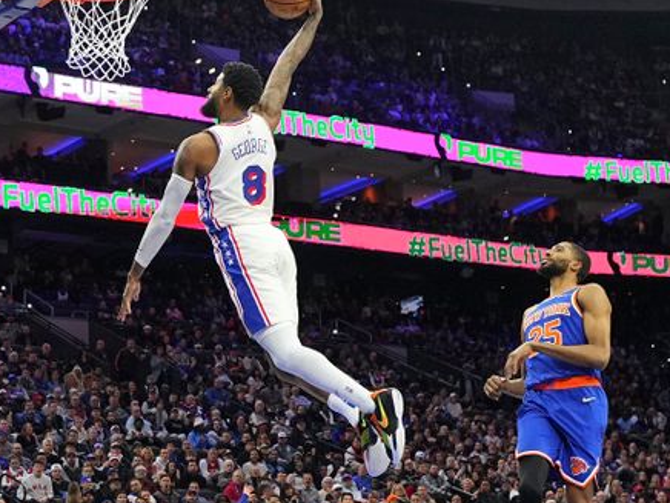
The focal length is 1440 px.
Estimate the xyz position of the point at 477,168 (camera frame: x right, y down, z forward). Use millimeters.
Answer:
(3841, -2245, 38885)

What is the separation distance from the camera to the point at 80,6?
650 inches

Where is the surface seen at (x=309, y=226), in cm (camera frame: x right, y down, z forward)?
(-59, -58, 3417)

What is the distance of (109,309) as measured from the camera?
3117cm

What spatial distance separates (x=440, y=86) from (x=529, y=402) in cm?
3169

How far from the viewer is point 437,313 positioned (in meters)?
39.5

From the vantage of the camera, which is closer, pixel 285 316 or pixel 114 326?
pixel 285 316

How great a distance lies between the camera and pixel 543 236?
38.9 meters

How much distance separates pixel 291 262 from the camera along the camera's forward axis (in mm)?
7486

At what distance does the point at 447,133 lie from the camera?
36790 mm

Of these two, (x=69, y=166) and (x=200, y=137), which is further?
(x=69, y=166)

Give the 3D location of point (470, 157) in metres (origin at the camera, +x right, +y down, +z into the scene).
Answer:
(3.47, -2.40, 36.75)

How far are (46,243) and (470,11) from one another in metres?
16.1

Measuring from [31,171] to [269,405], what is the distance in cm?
808

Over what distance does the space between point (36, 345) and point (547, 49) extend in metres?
21.7

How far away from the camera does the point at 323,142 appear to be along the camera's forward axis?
3457 cm

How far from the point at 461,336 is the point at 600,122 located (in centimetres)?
860

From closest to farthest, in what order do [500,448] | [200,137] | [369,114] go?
[200,137]
[500,448]
[369,114]

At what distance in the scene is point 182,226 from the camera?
3361cm

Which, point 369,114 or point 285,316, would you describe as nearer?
point 285,316

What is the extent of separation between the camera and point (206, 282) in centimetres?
3595

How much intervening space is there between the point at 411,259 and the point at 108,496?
792 inches

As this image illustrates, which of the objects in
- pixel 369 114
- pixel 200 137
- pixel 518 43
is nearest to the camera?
pixel 200 137
